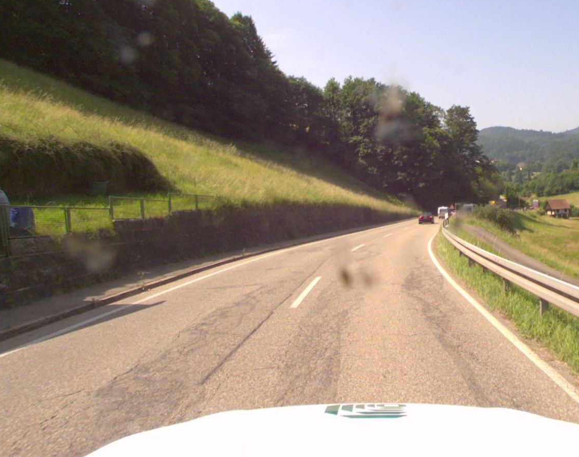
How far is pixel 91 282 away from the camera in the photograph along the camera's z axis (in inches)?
474

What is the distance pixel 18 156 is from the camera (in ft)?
53.2

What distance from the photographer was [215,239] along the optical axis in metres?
21.0

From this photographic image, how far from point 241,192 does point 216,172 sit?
4.47 meters

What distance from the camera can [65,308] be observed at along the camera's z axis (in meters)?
9.34

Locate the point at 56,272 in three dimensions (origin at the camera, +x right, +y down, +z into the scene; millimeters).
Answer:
(-4531, 847, 10772)

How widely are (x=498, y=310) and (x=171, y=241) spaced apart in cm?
1218

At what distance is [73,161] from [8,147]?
2.36 metres

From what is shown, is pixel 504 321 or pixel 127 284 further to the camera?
pixel 127 284

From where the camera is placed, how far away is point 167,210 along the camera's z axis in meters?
17.8

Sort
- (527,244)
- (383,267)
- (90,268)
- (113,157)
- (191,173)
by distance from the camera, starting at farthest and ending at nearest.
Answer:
(527,244), (191,173), (113,157), (383,267), (90,268)

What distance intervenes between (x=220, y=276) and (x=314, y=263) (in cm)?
333

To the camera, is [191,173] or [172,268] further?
[191,173]

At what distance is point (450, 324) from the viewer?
667 centimetres

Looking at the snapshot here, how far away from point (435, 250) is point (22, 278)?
13.2m

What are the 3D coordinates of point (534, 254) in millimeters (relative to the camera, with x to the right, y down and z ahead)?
(20411, 2106, 38989)

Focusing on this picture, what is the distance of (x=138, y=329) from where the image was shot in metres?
7.45

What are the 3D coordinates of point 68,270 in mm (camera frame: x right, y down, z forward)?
(-4514, 843, 11317)

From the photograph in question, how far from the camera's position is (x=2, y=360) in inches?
249

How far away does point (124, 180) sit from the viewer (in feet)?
72.0

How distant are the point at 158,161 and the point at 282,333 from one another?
64.9 feet

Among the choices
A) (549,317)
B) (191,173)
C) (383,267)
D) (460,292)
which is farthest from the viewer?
(191,173)

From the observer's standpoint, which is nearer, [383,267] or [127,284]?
[127,284]
